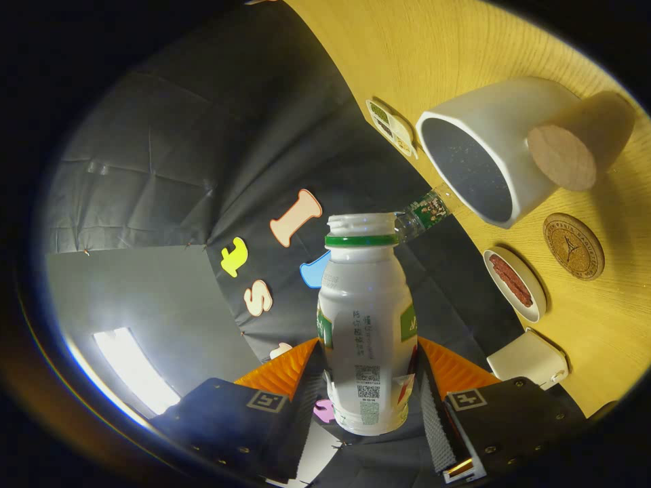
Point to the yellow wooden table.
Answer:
(622, 318)

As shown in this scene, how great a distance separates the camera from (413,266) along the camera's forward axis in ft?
2.409

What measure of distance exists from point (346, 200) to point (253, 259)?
60.4cm

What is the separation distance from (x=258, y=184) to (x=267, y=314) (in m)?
0.745

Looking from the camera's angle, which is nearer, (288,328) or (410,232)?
(410,232)

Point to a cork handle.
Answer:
(567, 156)

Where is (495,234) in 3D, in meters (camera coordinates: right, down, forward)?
(0.324, -0.026, 0.339)

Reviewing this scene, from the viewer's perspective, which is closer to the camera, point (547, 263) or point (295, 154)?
point (547, 263)

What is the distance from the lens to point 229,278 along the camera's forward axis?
49.14 inches

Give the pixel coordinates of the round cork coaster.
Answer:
[572, 247]

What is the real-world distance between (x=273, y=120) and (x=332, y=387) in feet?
3.270

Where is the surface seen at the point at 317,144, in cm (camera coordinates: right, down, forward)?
(-5.7, -50.1, 89.1)

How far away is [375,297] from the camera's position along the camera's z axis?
94mm

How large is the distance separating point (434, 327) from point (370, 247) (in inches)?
30.11

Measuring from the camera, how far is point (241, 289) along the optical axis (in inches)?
47.00

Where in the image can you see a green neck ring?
(361,241)

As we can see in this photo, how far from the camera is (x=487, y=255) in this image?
35.8 cm

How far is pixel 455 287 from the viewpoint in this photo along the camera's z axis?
2.145ft

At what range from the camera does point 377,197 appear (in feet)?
2.678

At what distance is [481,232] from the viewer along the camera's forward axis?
0.415 meters

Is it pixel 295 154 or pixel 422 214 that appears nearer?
pixel 422 214
